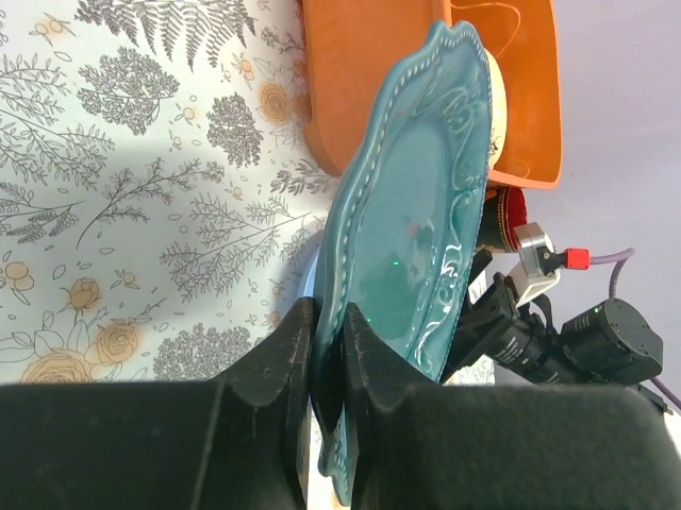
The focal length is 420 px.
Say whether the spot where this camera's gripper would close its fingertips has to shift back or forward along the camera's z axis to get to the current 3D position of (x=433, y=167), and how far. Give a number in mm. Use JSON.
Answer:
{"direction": "forward", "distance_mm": 49}

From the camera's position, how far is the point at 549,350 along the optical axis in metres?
0.400

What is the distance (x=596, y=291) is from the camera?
28.98 inches

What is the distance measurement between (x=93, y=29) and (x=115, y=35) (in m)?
0.014

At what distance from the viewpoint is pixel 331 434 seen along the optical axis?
4.98 inches

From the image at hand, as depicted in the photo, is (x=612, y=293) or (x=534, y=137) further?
(x=534, y=137)

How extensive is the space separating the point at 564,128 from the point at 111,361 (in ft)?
2.520

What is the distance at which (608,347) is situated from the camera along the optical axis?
0.357 metres

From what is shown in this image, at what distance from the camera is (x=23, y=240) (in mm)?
238

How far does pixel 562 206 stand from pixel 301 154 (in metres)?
0.551

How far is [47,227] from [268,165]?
0.190m

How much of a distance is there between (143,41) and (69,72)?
61 mm

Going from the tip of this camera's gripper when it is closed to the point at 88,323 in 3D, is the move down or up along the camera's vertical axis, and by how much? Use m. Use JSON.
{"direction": "down", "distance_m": 0.023}

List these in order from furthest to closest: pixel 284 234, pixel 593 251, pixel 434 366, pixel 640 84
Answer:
pixel 593 251 > pixel 640 84 > pixel 284 234 > pixel 434 366

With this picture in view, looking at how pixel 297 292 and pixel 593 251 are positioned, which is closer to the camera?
pixel 297 292

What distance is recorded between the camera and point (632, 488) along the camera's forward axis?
29 mm

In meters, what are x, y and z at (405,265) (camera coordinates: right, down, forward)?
(0.036, 0.003, 0.204)

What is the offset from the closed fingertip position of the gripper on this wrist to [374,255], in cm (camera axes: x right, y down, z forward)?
(1.9, -1.9, 3.2)

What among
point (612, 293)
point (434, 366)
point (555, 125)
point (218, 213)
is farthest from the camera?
point (555, 125)

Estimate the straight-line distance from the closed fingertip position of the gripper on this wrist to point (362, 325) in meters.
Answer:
0.035

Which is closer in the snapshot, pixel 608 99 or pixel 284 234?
pixel 284 234

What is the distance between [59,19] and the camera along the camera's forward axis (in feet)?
0.836

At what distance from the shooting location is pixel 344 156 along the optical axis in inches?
15.73

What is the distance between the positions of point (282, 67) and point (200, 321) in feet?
0.827

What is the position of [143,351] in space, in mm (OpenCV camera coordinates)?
(-132, 65, 290)

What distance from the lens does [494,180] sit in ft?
1.194

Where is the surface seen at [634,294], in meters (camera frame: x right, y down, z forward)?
(0.515, 0.061, 0.702)
